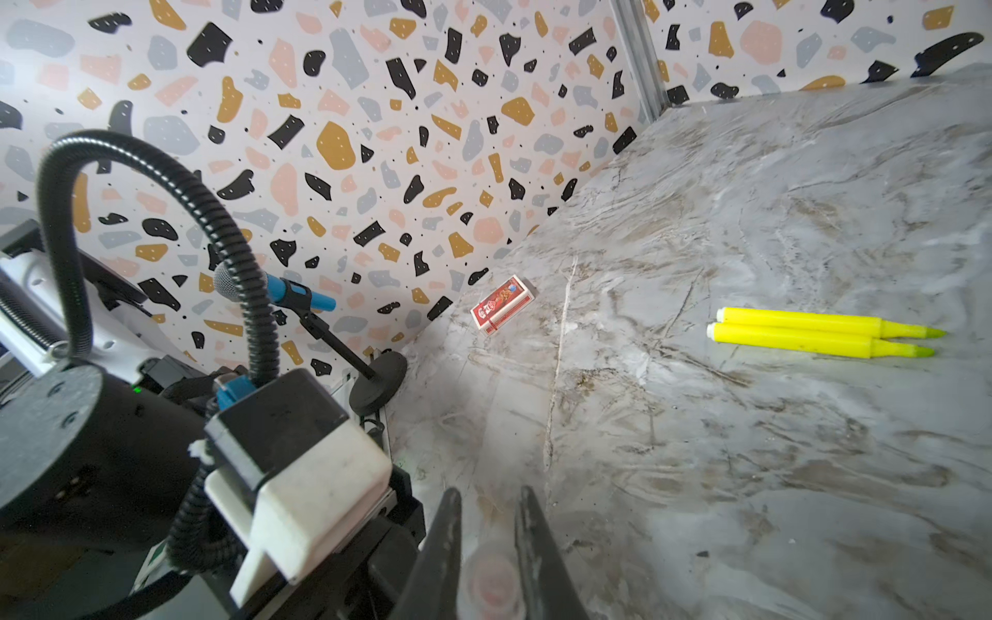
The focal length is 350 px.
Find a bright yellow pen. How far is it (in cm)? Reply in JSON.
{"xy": [869, 326], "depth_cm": 23.8}
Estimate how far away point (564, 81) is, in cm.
64.1
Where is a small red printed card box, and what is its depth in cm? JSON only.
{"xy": [494, 311], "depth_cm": 50.9}
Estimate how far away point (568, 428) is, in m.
0.333
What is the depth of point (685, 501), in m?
0.243
